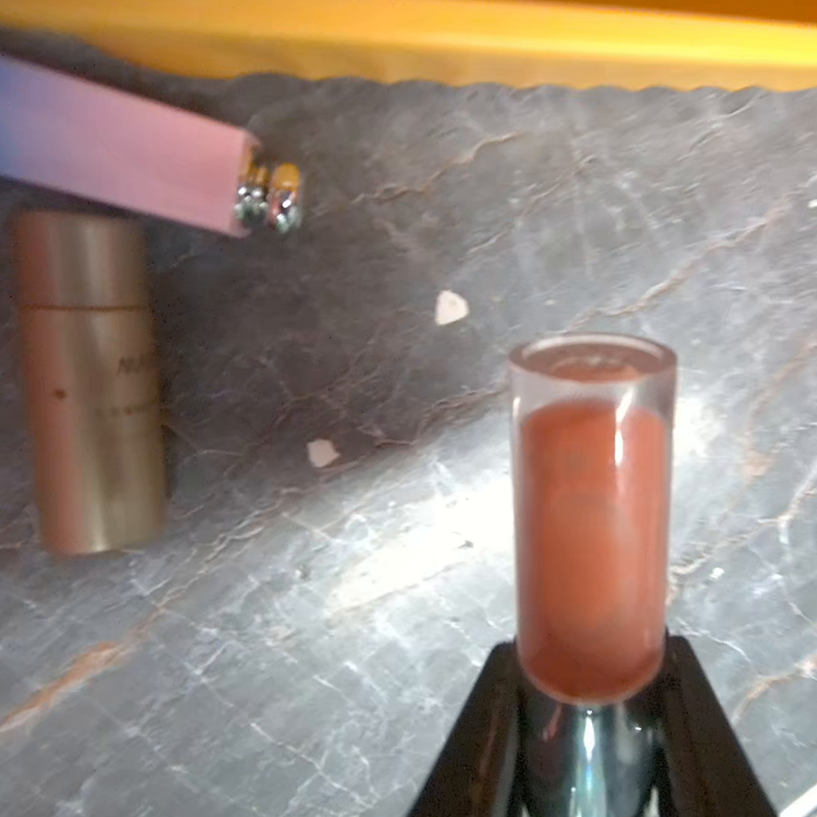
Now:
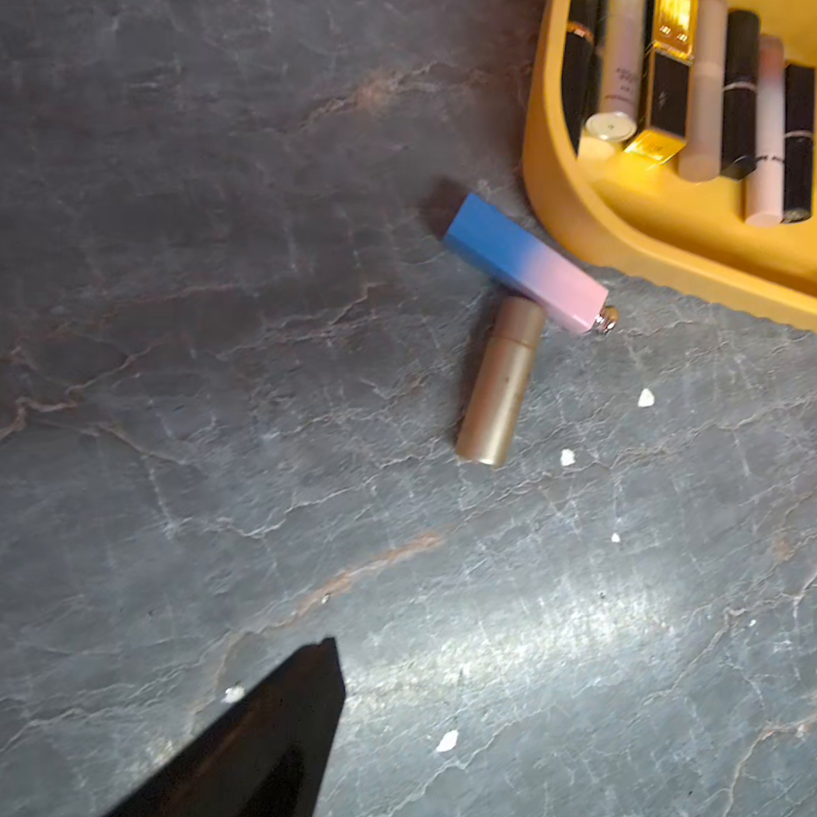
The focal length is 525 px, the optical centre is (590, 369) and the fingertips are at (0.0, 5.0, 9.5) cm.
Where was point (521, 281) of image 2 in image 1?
[4, 172]
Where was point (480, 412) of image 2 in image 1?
[48, 464]
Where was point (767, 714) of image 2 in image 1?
[755, 668]
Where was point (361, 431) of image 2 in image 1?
out of view
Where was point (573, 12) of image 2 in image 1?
out of view
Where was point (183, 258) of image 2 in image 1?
out of view
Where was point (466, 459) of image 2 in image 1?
[62, 550]
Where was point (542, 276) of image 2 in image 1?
[51, 146]
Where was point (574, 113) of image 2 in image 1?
out of view
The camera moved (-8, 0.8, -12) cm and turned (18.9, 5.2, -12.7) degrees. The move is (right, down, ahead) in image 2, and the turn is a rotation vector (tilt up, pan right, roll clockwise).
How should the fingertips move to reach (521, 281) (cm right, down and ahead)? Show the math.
In image 1: (4, 172)
Lens distortion: small
Without the rotation = (4, 172) rotated by (-18.9, -5.2, 12.7) degrees = (0, 217)
Shift in x = 0 - 521 = -521 px
Pixels from centre = 0 - 590 = -590 px
Depth = (focal length * move right - pixels from centre * move ahead) / shift = (525 * (-8) - (-590) * (-12)) / (-521) = (-4200 - 7080) / (-521) = -11280 / (-521) = 21.7 cm
Right of the camera ≈ -2.8 cm
Down from the camera ≈ -3.4 cm
Offset = (right, down, depth) - fingertips = (-2.8, -3.4, 21.7) - (0.0, 5.0, 9.5) = (-2.8, -8.4, 12.2) cm
Between the fingers? no
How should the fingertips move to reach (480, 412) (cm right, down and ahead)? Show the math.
In image 1: (48, 464)
Lens distortion: small
Without the rotation = (48, 464) rotated by (-18.9, -5.2, 12.7) degrees = (-147, 521)
Shift in x = -147 - 480 = -627 px
Pixels from centre = -147 - 590 = -737 px
Depth = (focal length * move right - pixels from centre * move ahead) / shift = (525 * (-8) - (-737) * (-12)) / (-627) = (-4200 - 8844) / (-627) = -13044 / (-627) = 20.8 cm
Right of the camera = (x - centre x) * depth / focal length = (480 - 590) * 20.8 / 525 = -4.4 cm
Down from the camera = (y - centre y) * depth / focal length = (412 - 369) * 20.8 / 525 = 1.7 cm
Offset = (right, down, depth) - fingertips = (-4.4, 1.7, 20.8) - (0.0, 5.0, 9.5) = (-4.4, -3.3, 11.3) cm
Between the fingers? no
